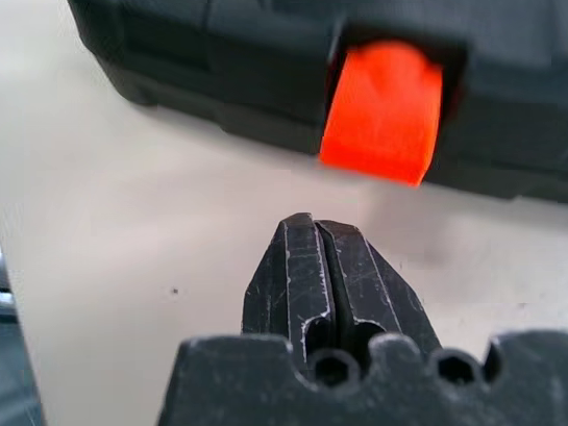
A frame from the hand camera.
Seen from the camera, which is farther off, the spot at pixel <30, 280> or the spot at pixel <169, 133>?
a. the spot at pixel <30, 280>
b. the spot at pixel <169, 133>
b
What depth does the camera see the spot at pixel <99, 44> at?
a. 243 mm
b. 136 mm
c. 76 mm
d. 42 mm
b
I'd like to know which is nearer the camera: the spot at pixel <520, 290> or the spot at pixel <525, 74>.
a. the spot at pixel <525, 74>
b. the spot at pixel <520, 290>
a
